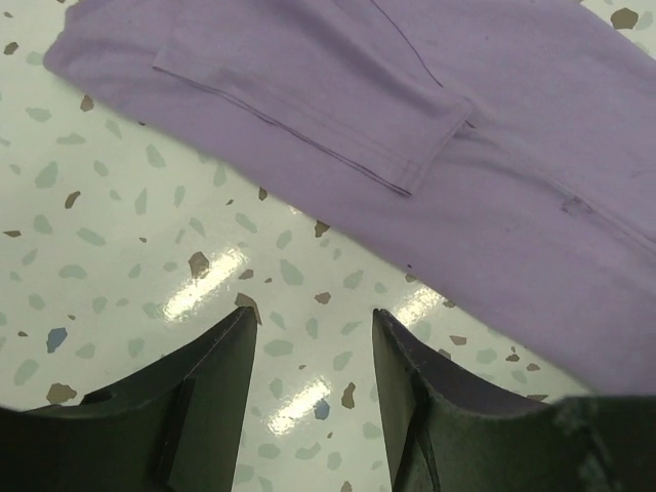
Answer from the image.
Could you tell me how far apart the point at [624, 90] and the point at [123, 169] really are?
Approximately 0.366 m.
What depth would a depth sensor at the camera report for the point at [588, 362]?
Approximately 0.303 m.
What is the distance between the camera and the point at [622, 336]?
Approximately 0.304 m.
